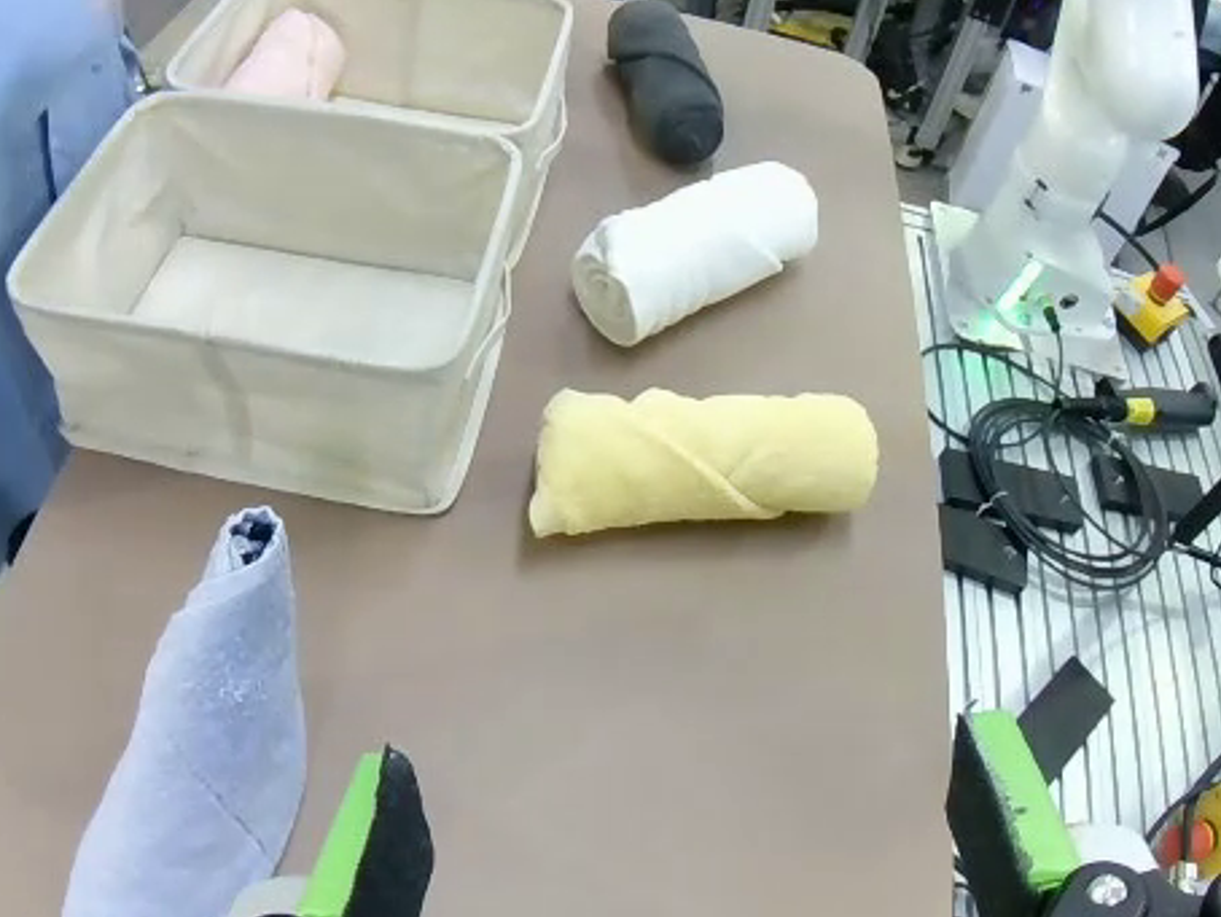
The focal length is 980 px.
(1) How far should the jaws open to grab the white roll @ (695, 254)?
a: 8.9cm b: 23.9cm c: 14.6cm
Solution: a: 8.9cm
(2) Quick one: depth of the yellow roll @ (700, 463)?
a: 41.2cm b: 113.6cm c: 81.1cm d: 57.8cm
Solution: d: 57.8cm
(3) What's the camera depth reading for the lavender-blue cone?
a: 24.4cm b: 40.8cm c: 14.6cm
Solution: b: 40.8cm
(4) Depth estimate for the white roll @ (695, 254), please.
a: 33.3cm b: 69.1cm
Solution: b: 69.1cm
